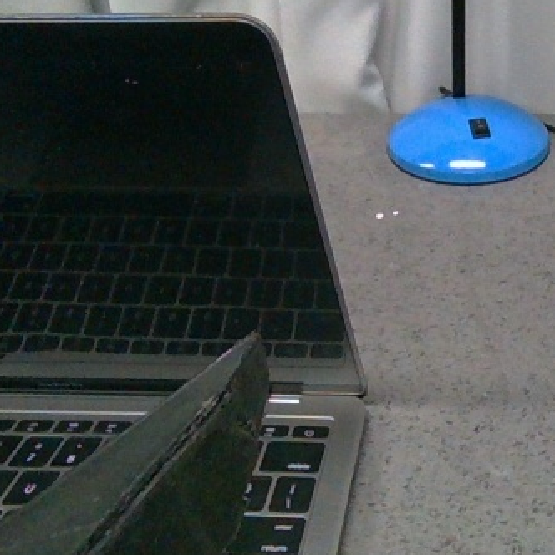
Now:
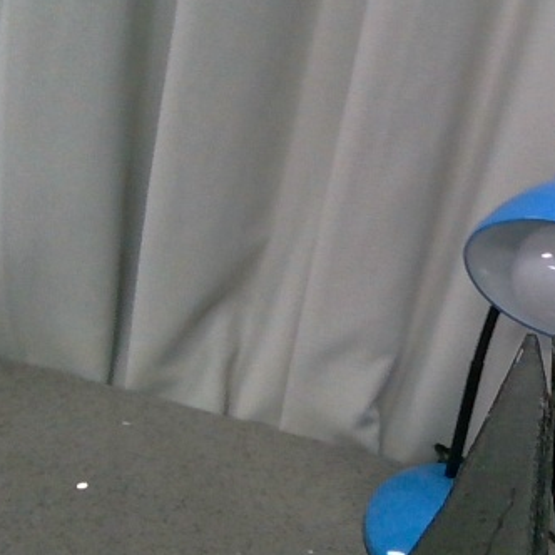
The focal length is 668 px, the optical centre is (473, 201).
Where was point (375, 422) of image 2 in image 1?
[378, 79]
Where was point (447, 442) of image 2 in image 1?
[448, 83]
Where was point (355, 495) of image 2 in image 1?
[375, 138]
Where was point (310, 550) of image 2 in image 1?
[344, 174]
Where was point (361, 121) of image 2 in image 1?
out of view
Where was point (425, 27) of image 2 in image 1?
out of view
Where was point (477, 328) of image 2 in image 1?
out of view
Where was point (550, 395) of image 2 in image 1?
on the gripper
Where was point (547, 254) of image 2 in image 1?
out of view
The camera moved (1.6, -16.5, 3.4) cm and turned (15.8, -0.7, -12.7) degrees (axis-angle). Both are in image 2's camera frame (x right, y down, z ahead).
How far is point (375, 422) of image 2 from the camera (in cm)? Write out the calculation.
Match in image 1: (378, 79)
Lens distortion: small
With the camera's turn undone = (378, 79) rotated by (-15.8, 0.7, 12.7) degrees = (396, 247)
Disparity in y = 247 - 422 = -175 px
Pixels from centre = 247 - 201 = 46 px
Depth = (focal length × move down - pixels from centre × move ahead) / disparity = (668 × (-16.5) - 46 × 3.4) / (-175) = (-11022 - 156.4) / (-175) = -11178.4 / (-175) = 63.9 cm
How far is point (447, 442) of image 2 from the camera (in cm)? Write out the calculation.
Match in image 1: (448, 83)
Lens distortion: small
With the camera's turn undone = (448, 83) rotated by (-15.8, 0.7, 12.7) degrees = (462, 265)
Disparity in y = 265 - 442 = -177 px
Pixels from centre = 265 - 201 = 64 px
Depth = (focal length × move down - pixels from centre × move ahead) / disparity = (668 × (-16.5) - 64 × 3.4) / (-177) = (-11022 - 217.6) / (-177) = -11239.6 / (-177) = 63.5 cm
